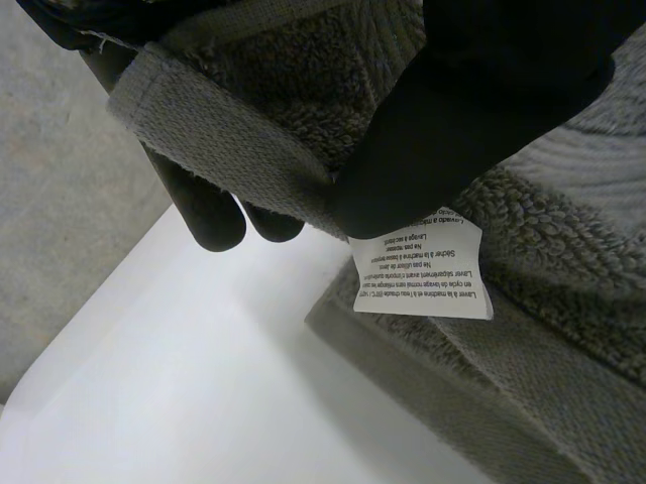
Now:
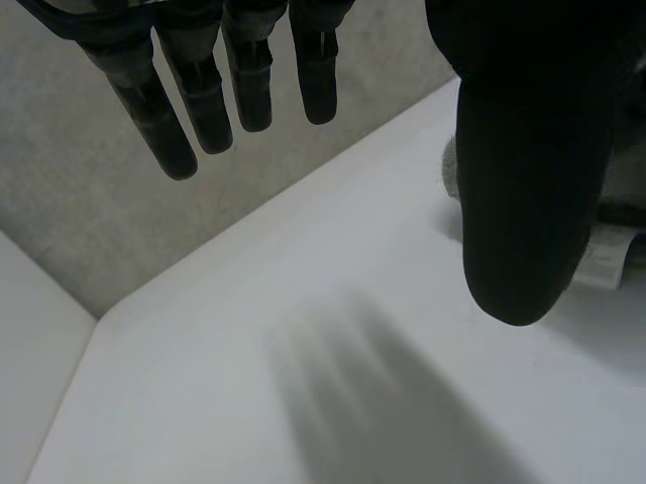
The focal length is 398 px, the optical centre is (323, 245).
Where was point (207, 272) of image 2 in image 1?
[143, 285]
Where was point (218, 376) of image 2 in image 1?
[220, 443]
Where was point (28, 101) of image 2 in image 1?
out of view
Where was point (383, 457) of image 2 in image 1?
out of view
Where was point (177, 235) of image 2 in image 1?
[85, 252]
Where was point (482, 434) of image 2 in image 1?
out of view
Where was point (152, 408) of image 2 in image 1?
out of view
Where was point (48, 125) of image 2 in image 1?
out of view
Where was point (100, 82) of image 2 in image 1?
out of view
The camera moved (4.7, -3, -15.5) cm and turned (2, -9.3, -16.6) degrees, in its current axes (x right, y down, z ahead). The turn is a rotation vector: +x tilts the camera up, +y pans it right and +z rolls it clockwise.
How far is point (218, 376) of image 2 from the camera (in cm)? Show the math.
Match in image 1: (220, 443)
Lens distortion: small
Corrected for the turn = (220, 443) rotated by (-2, 9.3, 16.6) degrees = (232, 424)
Parallax in y = 424 - 376 = 48 px
Pixels from centre = 424 - 245 = 179 px
Depth = (focal length × move down - pixels from centre × move ahead) / parallax = (398 × (-3) - 179 × (-15.5)) / 48 = (-1194 - (-2774.5)) / 48 = 1580.5 / 48 = 32.9 cm
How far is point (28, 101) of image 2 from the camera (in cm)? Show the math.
Match in image 1: out of view, so can't triangulate
Depth by eye ≈ 57.2 cm
